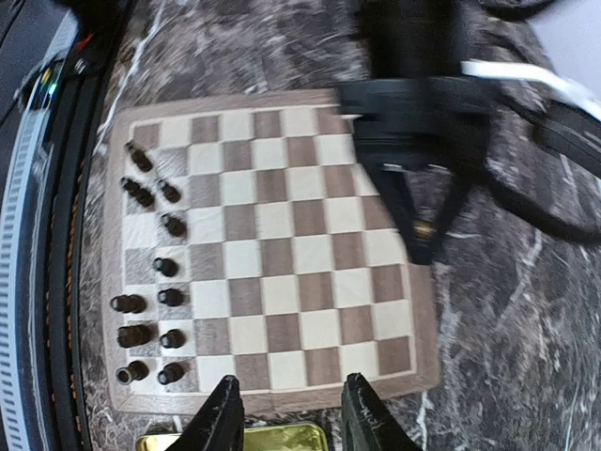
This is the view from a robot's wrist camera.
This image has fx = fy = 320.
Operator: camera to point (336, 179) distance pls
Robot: roughly 0.276 metres
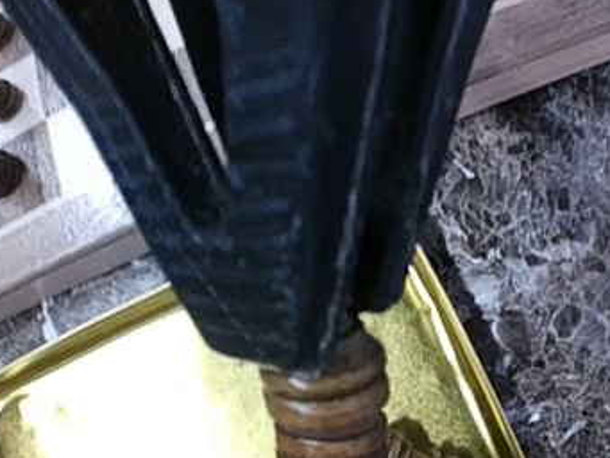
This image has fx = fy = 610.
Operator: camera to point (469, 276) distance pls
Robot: roughly 0.186 metres
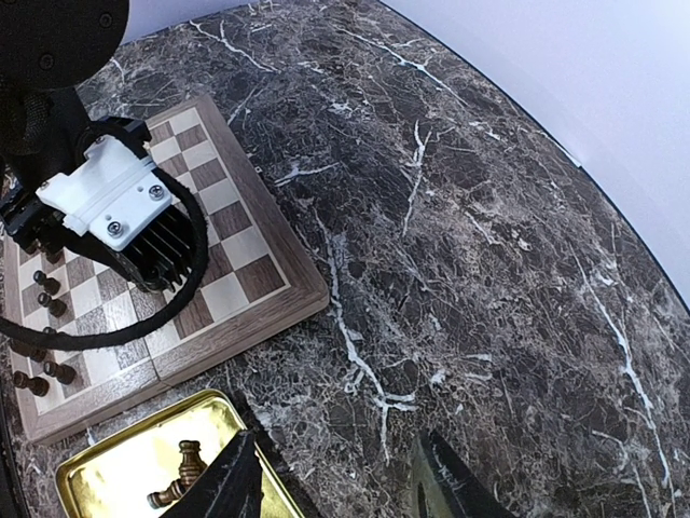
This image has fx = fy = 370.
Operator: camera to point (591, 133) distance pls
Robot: roughly 0.386 metres
